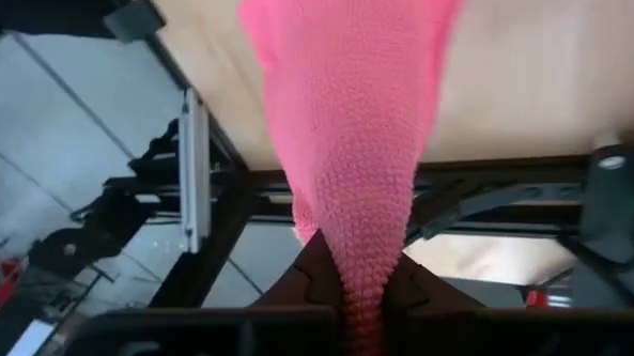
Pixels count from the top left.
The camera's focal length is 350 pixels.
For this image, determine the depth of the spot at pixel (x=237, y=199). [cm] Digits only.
34.6
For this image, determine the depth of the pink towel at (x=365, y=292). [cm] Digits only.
7.1
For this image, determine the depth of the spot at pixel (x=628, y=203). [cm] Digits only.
21.6
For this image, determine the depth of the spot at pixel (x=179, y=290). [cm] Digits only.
28.9
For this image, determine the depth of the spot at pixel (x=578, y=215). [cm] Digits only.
24.6
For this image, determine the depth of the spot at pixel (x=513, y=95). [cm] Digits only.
21.8
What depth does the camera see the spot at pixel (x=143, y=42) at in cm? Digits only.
28.5
